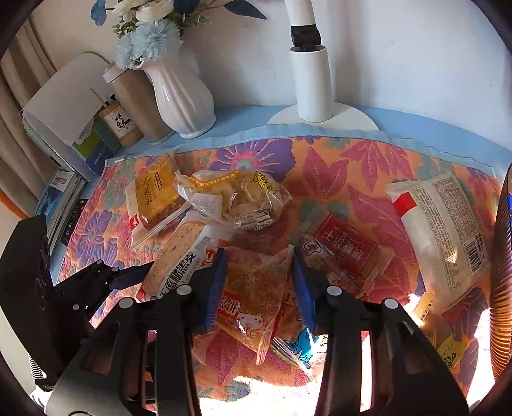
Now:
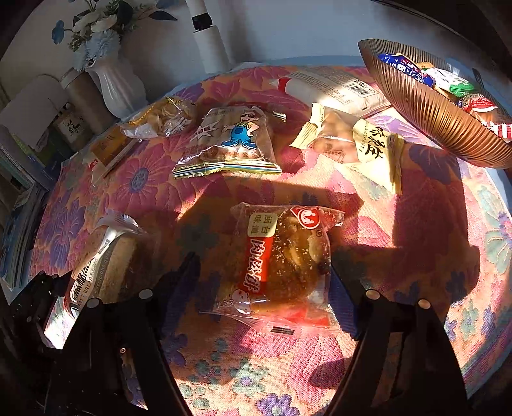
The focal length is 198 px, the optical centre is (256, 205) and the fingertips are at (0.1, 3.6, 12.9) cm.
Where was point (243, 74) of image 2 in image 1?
[353, 152]
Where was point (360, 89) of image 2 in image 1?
[476, 258]
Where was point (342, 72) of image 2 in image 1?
[468, 203]
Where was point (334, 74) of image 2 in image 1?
[461, 213]
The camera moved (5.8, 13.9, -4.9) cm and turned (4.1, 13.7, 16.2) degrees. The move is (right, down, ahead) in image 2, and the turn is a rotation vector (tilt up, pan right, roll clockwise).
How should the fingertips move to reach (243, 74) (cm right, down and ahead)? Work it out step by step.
Same point in image 1: (353, 152)
Lens distortion: too large to triangulate
Depth ≈ 25.5 cm
Right of the camera ≈ -2.0 cm
Down from the camera ≈ -20.1 cm
From the fingertips = (right, down, depth) − fingertips = (-2.0, -20.1, 25.5) − (0.1, 3.6, 12.9) = (-2.1, -23.7, 12.6) cm
Would closing now pinch that exact spot? no
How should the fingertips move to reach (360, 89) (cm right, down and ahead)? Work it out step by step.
Same point in image 1: (476, 258)
Lens distortion: too large to triangulate
Depth ≈ 18.0 cm
Right of the camera ≈ 12.4 cm
Down from the camera ≈ -13.8 cm
From the fingertips = (right, down, depth) − fingertips = (12.4, -13.8, 18.0) − (0.1, 3.6, 12.9) = (12.3, -17.4, 5.1) cm
Would closing now pinch that exact spot? no
